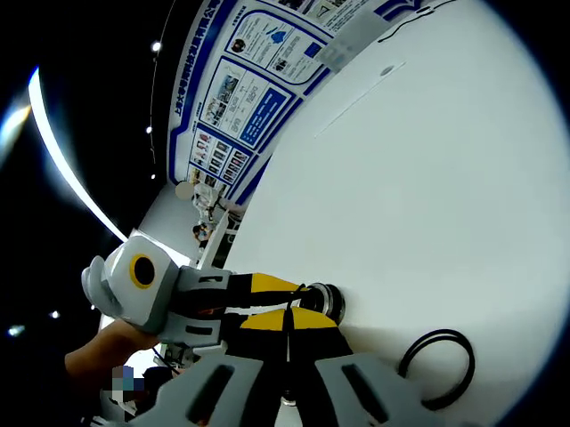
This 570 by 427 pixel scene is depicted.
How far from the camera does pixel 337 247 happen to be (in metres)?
0.180

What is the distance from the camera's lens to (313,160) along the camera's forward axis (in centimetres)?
36.4

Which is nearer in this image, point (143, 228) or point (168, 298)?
point (168, 298)

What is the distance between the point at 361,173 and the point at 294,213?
5.78 inches

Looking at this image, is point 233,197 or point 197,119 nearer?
point 197,119

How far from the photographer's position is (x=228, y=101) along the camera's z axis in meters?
2.037

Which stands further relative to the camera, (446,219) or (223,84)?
(223,84)

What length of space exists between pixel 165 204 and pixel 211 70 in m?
3.210

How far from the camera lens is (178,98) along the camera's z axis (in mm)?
2001

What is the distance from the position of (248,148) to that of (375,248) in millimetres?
2889

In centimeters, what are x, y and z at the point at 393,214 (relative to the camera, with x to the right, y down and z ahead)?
(8.4, -0.4, 13.6)

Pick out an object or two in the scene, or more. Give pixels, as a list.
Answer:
- thin loose black ring (436,365)

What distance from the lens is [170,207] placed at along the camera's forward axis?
376.8cm

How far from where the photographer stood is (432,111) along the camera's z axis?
12.8 cm

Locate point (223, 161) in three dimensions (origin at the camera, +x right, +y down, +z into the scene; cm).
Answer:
(-114.4, -102.9, 303.9)

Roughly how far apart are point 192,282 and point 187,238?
423.0 cm

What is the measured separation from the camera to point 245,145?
105.23 inches

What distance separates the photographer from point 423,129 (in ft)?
0.441
